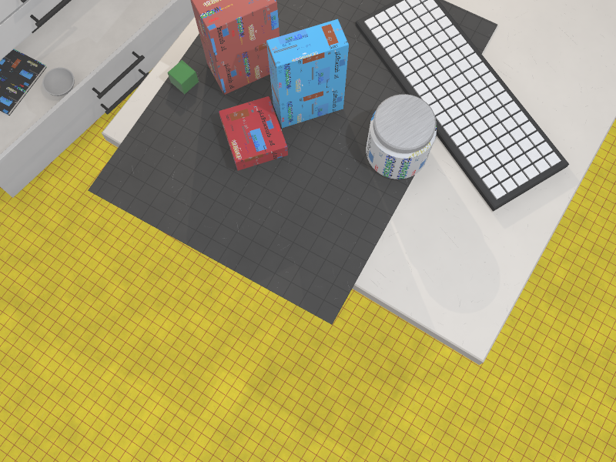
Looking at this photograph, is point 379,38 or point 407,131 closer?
point 407,131

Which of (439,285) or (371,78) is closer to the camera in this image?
(439,285)

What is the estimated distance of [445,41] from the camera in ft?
3.386

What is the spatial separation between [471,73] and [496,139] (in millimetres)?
110

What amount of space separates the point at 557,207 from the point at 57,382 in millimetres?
1314

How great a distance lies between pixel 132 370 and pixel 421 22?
1148 millimetres

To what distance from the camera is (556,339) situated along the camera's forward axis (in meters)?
1.756

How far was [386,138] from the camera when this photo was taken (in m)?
0.891

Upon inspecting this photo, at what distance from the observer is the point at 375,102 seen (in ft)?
3.334

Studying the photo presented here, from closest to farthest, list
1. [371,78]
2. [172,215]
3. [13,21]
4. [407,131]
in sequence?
1. [407,131]
2. [172,215]
3. [371,78]
4. [13,21]

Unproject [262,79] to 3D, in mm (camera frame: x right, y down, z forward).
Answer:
(-68, -227, 1029)

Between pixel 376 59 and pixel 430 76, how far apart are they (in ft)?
0.289

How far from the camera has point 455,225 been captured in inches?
37.62

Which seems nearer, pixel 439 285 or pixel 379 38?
pixel 439 285

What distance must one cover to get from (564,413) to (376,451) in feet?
1.564

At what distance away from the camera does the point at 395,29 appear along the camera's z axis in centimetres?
104.0

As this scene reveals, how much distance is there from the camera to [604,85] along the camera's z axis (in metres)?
1.025

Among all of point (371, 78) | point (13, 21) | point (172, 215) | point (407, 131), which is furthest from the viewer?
point (13, 21)

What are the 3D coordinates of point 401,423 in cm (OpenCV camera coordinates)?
(23.1, 47.6, 169.2)

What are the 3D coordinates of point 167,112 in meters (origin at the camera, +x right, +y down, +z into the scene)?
(-0.208, -0.175, 1.013)

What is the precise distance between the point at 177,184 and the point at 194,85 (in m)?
0.160

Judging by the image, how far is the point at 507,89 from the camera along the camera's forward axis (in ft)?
3.299

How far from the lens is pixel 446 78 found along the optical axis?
1009mm
